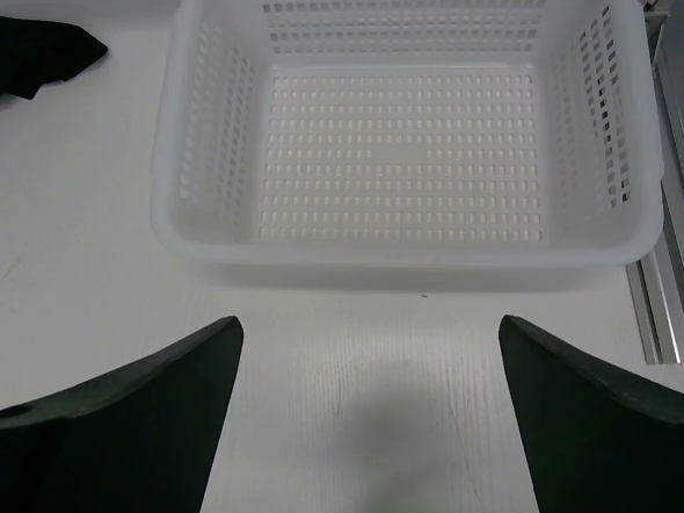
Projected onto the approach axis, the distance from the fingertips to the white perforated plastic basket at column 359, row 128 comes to 11.8 in.
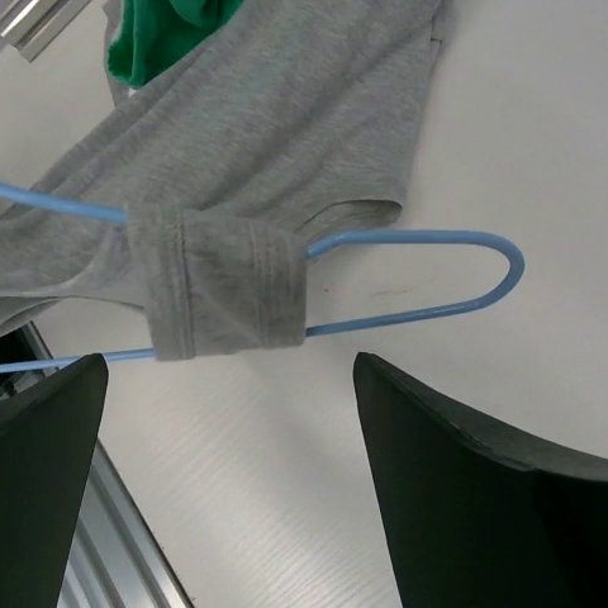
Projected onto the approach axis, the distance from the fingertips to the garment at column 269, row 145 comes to 8.1 in.
